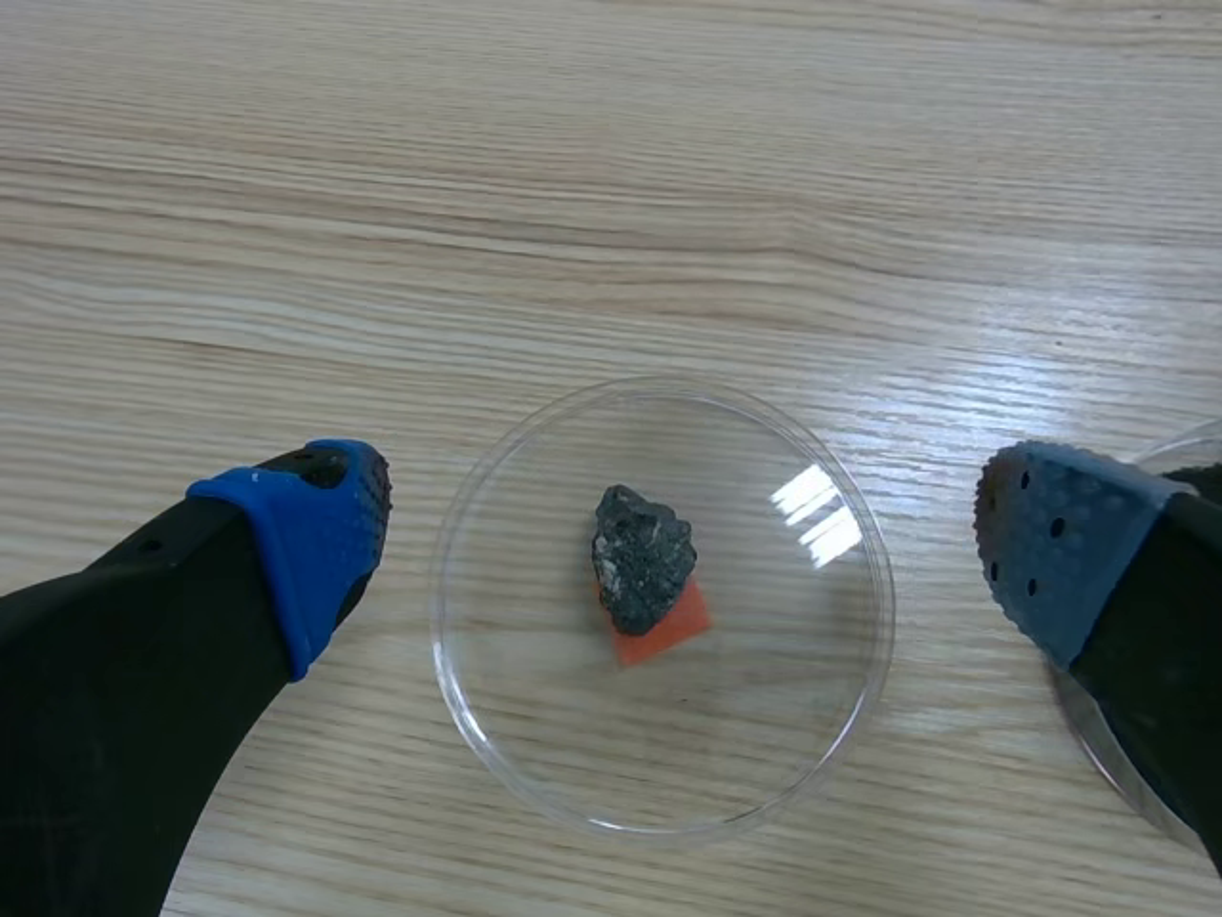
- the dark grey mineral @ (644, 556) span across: 2.1 centimeters.
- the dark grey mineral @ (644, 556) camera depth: 15.5 centimeters.
